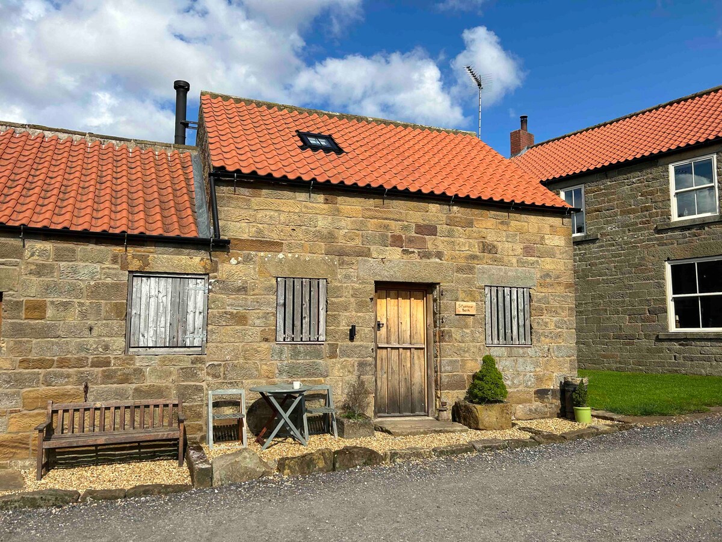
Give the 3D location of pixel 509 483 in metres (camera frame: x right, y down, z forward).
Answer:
(1.56, 2.24, 6.09)

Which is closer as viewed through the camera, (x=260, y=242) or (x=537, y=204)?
(x=260, y=242)

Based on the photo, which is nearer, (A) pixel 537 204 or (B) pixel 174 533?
(B) pixel 174 533

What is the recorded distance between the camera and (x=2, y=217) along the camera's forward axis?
7363mm

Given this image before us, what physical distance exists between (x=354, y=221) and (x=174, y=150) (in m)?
4.08

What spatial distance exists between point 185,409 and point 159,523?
298cm

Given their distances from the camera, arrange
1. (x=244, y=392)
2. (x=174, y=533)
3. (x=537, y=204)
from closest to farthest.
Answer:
(x=174, y=533)
(x=244, y=392)
(x=537, y=204)

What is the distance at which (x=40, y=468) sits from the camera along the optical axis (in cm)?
630

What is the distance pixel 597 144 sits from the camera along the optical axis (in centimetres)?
1727

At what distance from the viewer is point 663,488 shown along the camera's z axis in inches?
231

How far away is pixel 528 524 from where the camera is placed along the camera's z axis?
4.88 meters

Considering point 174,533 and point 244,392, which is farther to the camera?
point 244,392

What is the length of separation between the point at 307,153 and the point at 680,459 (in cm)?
703

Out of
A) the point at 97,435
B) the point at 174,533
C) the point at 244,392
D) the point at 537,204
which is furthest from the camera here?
the point at 537,204

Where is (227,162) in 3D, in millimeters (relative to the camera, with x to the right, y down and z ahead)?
(-1947, -1578, 8430)

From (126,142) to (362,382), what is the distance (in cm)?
623

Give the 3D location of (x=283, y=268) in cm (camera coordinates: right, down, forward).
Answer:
(-115, -4, 852)

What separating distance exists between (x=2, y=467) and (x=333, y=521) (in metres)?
4.54

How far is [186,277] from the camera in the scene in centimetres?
809

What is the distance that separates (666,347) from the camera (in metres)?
14.3

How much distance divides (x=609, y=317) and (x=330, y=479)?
1175cm

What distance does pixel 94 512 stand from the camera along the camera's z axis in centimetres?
523

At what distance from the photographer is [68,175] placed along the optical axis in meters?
8.99
